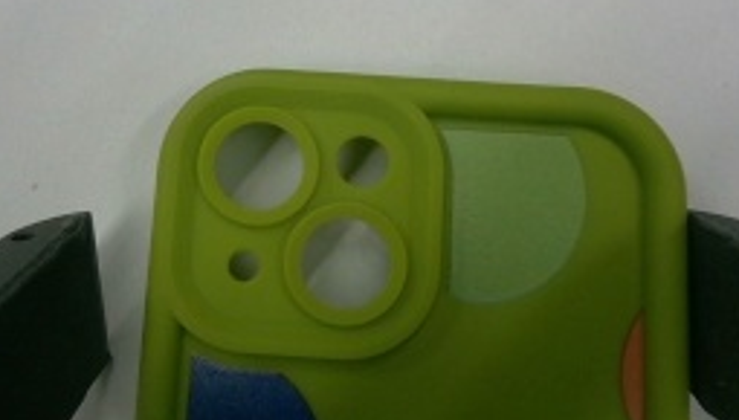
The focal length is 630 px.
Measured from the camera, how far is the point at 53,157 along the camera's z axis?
0.346ft

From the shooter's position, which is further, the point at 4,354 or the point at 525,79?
the point at 525,79

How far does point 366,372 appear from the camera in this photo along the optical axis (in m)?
0.09

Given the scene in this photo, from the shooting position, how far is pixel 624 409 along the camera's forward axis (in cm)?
9.3

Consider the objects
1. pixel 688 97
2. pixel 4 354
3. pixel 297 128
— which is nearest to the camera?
pixel 4 354

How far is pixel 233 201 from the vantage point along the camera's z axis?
94 mm

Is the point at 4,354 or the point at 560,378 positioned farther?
the point at 560,378

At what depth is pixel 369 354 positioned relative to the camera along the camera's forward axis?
0.09 m

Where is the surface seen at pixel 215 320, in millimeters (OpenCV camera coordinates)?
(-23, 16, 91)

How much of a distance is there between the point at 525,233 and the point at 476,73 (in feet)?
0.10

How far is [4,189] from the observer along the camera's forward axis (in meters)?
0.10

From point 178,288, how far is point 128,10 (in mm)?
53

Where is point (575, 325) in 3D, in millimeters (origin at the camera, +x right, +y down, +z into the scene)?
(30, 17, 95)

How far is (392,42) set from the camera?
11.1cm

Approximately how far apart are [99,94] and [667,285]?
0.309 feet

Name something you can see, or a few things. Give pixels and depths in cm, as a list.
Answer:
- phone case [410,325]: 9.2 cm

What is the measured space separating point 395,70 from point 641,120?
41mm

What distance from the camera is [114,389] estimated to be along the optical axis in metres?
0.10
